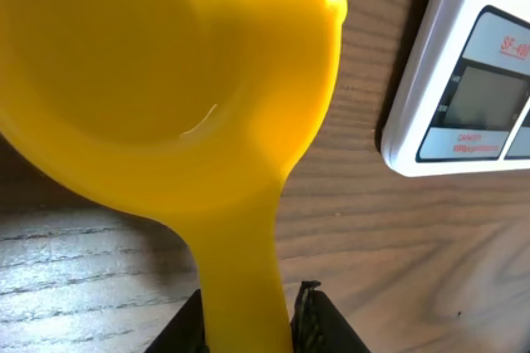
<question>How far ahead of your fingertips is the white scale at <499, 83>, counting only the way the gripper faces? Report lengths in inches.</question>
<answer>3.2 inches.</answer>
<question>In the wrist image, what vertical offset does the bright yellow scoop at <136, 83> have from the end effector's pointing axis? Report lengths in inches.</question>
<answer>Up 2.0 inches.</answer>
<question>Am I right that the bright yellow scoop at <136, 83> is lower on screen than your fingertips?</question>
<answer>No.</answer>
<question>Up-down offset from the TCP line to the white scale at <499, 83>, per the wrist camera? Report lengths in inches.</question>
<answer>Up 1.3 inches.</answer>
